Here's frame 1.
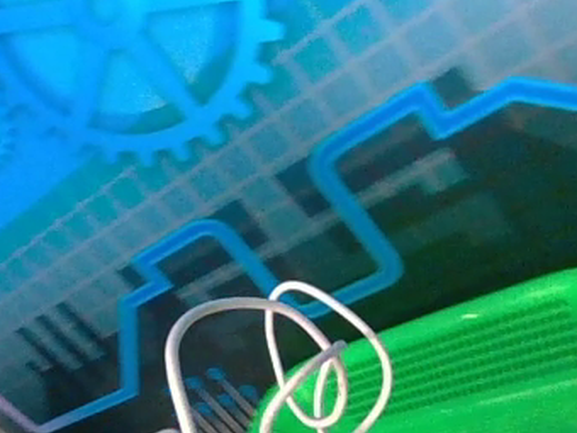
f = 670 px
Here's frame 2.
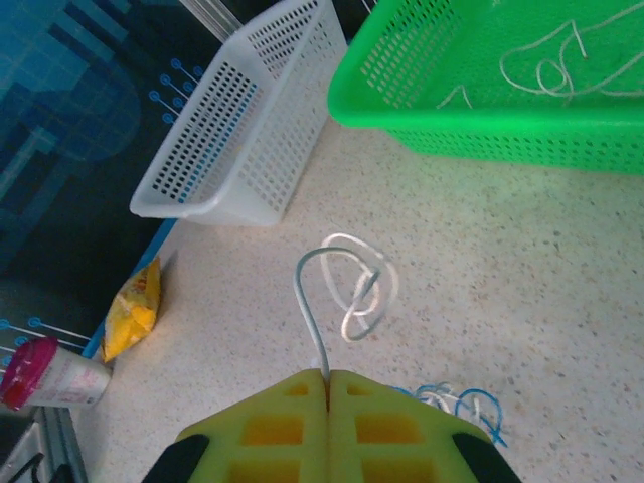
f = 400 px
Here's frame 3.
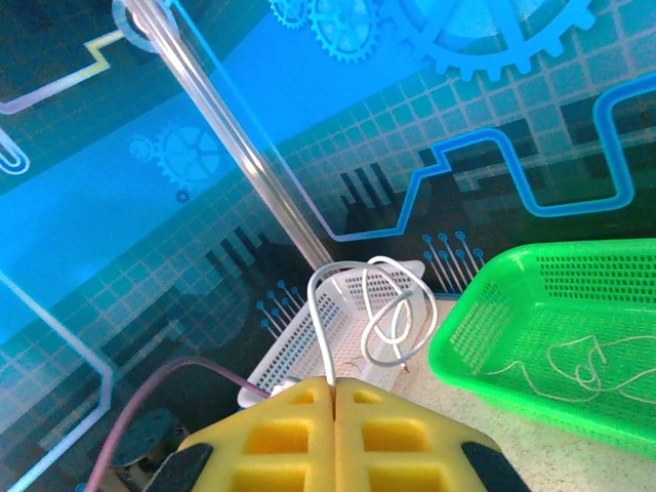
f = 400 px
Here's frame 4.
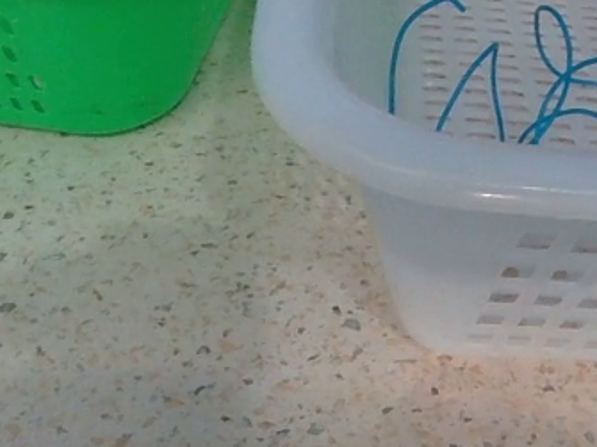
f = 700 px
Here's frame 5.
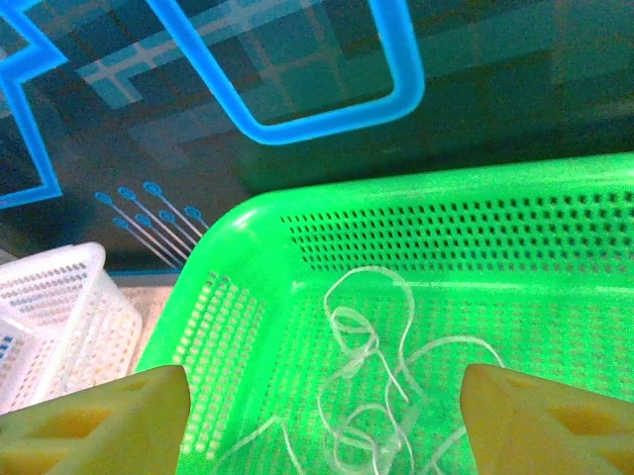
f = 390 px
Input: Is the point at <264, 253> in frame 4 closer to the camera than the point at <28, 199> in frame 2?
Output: Yes
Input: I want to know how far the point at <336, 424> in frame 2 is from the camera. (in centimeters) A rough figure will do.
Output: Approx. 7 centimetres
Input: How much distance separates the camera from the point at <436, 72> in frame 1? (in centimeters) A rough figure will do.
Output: Approx. 52 centimetres
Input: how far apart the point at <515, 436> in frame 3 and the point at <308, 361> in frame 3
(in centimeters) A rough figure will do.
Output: Approx. 42 centimetres
